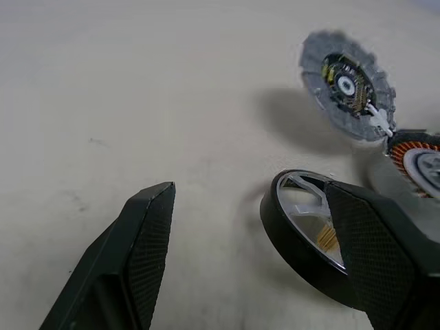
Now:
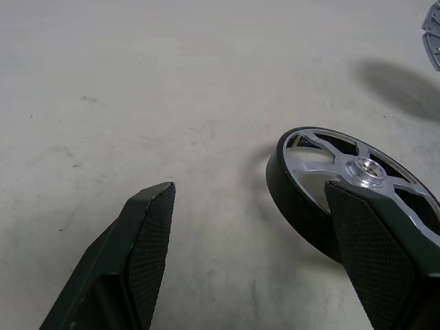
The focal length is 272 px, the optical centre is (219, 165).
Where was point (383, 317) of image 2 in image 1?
on the gripper
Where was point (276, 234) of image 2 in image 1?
[266, 271]
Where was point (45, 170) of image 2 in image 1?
[54, 213]
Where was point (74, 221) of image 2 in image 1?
hidden
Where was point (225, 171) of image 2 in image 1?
[220, 210]
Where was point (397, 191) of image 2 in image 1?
hidden
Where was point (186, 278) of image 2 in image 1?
[182, 315]
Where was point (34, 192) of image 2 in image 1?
[44, 235]
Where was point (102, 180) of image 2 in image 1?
[106, 222]
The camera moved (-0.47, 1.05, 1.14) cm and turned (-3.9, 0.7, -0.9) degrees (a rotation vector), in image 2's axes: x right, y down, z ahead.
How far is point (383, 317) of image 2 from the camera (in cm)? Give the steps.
In image 1: it moves with the camera, so can't triangulate
Depth by eye ≈ 6.3 cm
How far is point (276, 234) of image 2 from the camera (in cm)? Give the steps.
In image 1: (266, 271)
Lens distortion: small
Without the rotation = (266, 271) rotated by (3.9, -0.7, 0.9) degrees = (260, 251)
Parallax in y = 251 − 234 = 17 px
Pixels from centre = 251 − 165 = 86 px
Depth = (focal length × move down − pixels from centre × move ahead) ÷ parallax = (272 × 1.05 − 86 × 1.14) ÷ 17 = (285.6 − 98.04) ÷ 17 = 187.56 ÷ 17 = 11.0 cm
